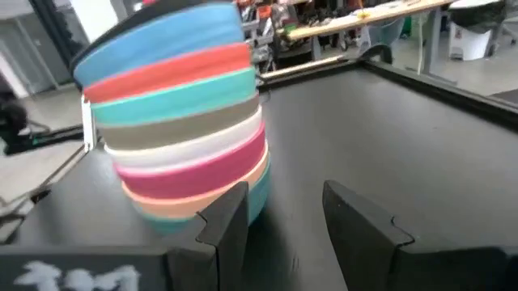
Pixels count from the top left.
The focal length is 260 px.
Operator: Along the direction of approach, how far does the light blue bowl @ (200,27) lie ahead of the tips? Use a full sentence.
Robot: The remaining forward travel before the fingers are even with the light blue bowl @ (200,27) is 0.092m.
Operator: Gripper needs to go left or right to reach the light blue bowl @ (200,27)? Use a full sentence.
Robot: The side of the gripper that the light blue bowl @ (200,27) is on is the left.
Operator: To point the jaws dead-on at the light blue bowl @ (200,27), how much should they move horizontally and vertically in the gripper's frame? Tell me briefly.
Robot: The gripper should go 0.051m left and 0.069m up.
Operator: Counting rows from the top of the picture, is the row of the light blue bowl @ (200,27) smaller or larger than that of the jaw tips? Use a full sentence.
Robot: The row number is smaller for the light blue bowl @ (200,27).
